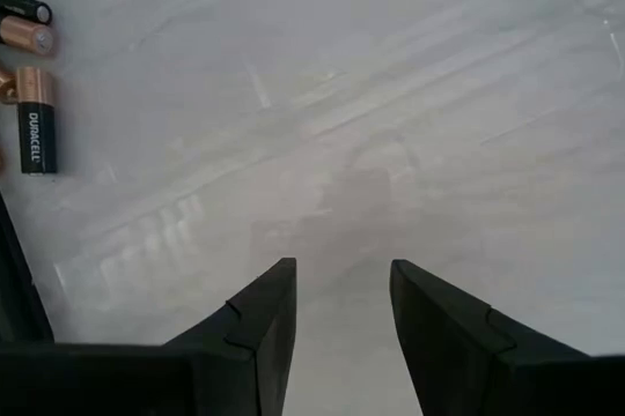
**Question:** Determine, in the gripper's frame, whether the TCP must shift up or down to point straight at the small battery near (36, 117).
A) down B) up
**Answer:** B

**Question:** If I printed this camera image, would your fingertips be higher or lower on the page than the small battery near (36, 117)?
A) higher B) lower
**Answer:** B

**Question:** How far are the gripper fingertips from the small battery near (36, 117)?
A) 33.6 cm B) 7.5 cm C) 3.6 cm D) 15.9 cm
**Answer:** D

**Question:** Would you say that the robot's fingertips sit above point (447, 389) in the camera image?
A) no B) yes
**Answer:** B

